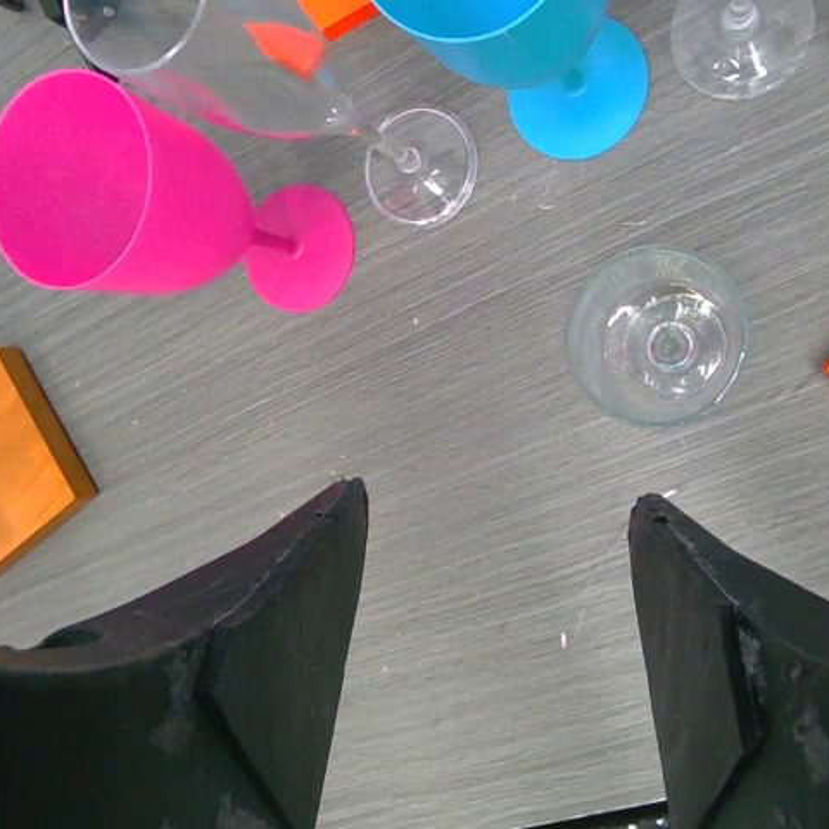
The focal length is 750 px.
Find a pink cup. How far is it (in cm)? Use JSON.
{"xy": [120, 206], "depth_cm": 33.4}
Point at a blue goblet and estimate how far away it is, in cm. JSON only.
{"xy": [537, 47], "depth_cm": 25.1}
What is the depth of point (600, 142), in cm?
38.4
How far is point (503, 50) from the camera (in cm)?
24.6
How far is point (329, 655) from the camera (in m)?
0.121
